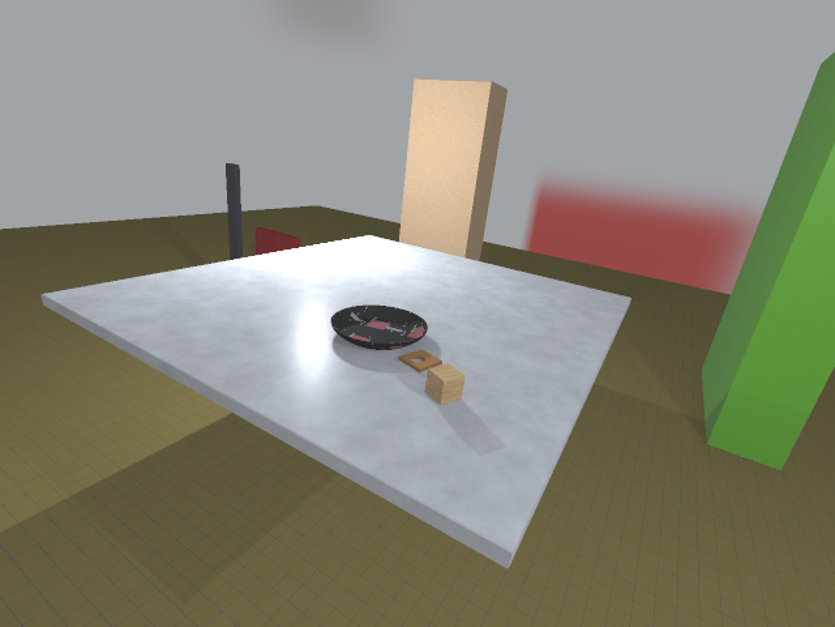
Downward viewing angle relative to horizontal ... 21 degrees
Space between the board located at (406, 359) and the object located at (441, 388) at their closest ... 65 mm
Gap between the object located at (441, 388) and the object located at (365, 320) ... 144 mm
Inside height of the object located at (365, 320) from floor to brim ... 27 mm
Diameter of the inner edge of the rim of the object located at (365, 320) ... 226 mm
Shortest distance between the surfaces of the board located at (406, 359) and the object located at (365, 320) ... 19 mm
